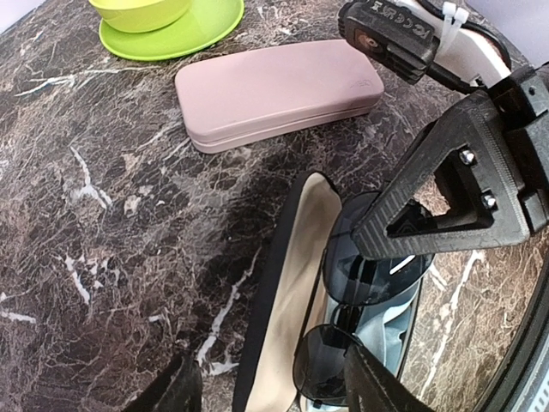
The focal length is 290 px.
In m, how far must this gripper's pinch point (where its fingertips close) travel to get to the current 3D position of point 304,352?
0.064

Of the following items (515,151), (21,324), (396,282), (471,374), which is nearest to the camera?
(515,151)

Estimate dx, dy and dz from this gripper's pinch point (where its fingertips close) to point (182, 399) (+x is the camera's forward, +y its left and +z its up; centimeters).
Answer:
(-3.0, 2.4, 0.5)

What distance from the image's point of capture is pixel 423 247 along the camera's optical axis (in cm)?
11.1

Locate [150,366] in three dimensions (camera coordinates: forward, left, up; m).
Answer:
(0.169, 0.079, -0.108)

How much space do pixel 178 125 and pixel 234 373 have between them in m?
0.189

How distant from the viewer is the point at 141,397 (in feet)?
0.199

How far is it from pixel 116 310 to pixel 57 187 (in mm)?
111

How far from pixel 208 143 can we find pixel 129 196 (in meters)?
0.071

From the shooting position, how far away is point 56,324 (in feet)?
0.550

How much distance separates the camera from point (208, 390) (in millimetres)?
169

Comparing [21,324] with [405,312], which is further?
[21,324]

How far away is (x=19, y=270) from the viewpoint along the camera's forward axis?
0.174m

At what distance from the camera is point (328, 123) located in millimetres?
236

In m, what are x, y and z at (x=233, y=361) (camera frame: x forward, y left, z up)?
(0.177, 0.022, -0.103)

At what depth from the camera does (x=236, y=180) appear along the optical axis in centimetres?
21.3

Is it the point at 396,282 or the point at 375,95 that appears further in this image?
the point at 375,95

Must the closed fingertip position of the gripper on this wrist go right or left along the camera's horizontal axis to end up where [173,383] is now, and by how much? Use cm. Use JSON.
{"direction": "left", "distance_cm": 2.8}

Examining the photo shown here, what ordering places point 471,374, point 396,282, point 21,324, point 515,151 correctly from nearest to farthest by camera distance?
point 515,151
point 396,282
point 21,324
point 471,374

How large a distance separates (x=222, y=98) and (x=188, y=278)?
0.127 meters

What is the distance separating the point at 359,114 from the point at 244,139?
10.7 cm

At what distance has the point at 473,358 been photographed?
0.188 m

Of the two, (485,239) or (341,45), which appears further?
(341,45)

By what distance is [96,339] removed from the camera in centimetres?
16.9

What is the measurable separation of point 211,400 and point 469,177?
0.653ft

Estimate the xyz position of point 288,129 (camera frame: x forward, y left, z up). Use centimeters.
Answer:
(22.0, -1.6, 6.0)

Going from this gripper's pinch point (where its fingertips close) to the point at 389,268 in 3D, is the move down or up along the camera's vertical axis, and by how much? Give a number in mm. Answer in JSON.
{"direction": "up", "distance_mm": 25}
